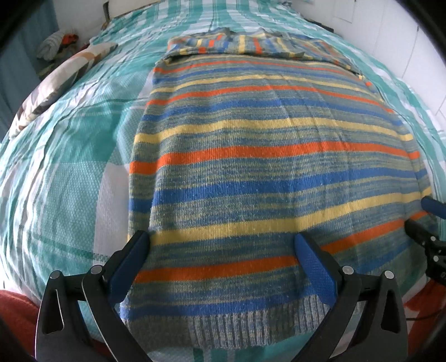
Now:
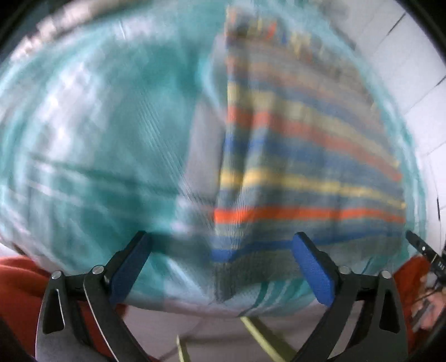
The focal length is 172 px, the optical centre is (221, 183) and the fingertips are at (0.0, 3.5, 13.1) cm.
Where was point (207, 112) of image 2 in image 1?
[113, 169]
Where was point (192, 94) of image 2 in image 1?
[103, 155]
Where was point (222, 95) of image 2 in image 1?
[130, 143]
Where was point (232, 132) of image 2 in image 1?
[132, 184]
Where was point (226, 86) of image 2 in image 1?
[138, 129]
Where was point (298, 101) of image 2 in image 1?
[226, 111]
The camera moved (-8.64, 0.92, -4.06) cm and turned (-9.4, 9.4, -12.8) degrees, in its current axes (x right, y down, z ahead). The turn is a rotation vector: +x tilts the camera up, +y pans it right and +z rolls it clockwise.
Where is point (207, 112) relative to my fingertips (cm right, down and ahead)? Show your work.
In image 1: (113, 169)
Lens distortion: too large to triangulate
Depth ≈ 13.8 cm
Right of the camera ≈ -1.2 cm
Down from the camera ≈ -6.1 cm
Offset = (right, down, depth) - fingertips = (-1.2, -6.1, 13.8) - (0.0, 3.5, 13.1) = (-1.2, -9.6, 0.7) cm
Is that point where the fingertips would close? no
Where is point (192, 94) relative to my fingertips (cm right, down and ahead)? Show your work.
In image 1: (103, 155)
Lens distortion: too large to triangulate
Depth ≈ 13.9 cm
Right of the camera ≈ -2.6 cm
Down from the camera ≈ -8.1 cm
Offset = (right, down, depth) - fingertips = (-2.6, -8.1, 13.9) - (0.0, 3.5, 13.1) = (-2.6, -11.6, 0.8) cm
Is that point where the fingertips would close? no
